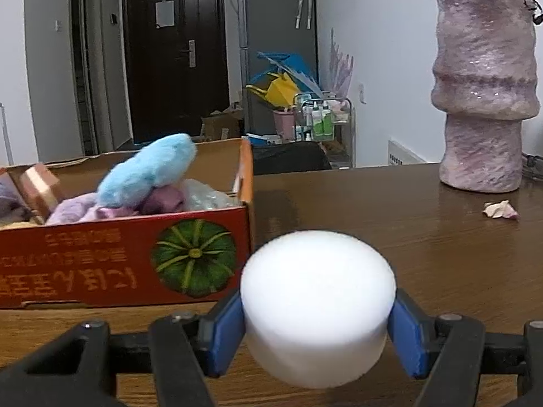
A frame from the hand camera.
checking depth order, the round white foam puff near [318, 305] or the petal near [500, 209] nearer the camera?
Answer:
the round white foam puff
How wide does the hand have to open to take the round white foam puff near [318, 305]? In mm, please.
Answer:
about 47 mm
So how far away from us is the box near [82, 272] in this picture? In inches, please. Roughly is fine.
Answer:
about 10 in
